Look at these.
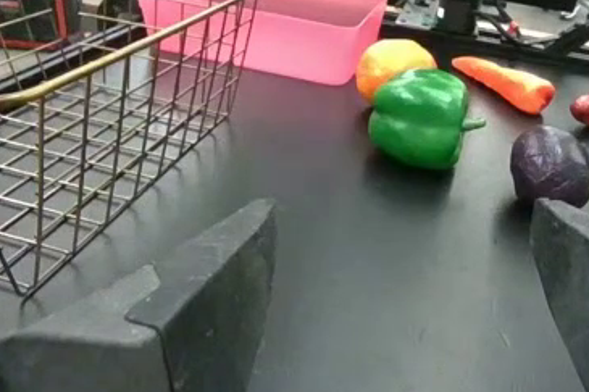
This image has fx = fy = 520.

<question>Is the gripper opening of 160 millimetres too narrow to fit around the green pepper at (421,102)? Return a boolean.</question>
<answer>false</answer>
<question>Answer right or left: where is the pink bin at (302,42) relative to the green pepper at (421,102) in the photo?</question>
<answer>left</answer>
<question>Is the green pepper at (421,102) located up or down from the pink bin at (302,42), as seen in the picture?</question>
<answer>down</answer>
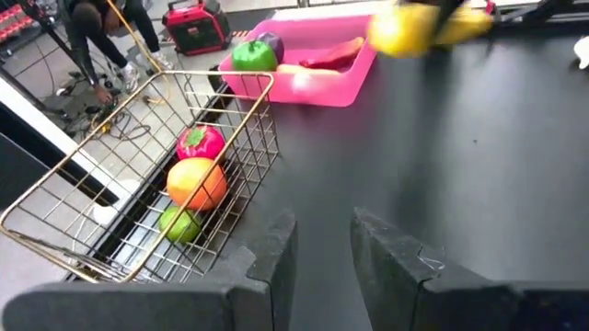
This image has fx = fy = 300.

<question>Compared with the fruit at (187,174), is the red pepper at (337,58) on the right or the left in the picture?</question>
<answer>right</answer>
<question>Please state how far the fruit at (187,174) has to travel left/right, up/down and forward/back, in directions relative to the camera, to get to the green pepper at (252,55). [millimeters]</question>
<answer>right 60 millimetres / up 206 millimetres / forward 148 millimetres</answer>
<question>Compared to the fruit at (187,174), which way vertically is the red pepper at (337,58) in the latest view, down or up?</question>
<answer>up</answer>
